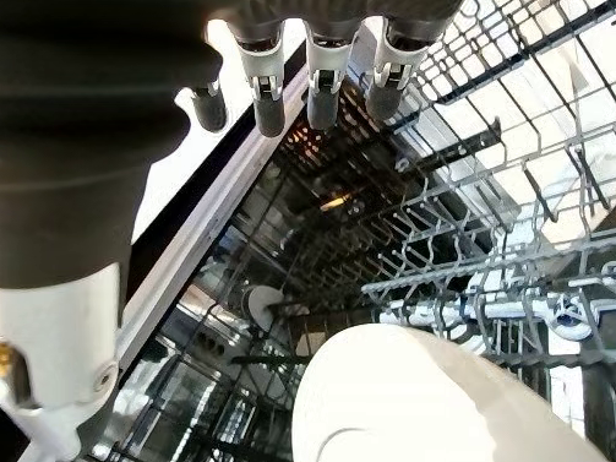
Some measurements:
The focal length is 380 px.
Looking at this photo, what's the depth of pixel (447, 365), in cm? Close to 17.7 cm.
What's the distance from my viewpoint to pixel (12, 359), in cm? Depth: 6.6 cm.
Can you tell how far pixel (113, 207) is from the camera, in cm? Maybe 6.0 cm.
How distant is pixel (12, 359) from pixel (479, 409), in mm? That's roughly 157 mm.
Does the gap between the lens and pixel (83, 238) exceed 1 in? yes
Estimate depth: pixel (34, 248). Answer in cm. Roughly 5.6 cm from the viewpoint.
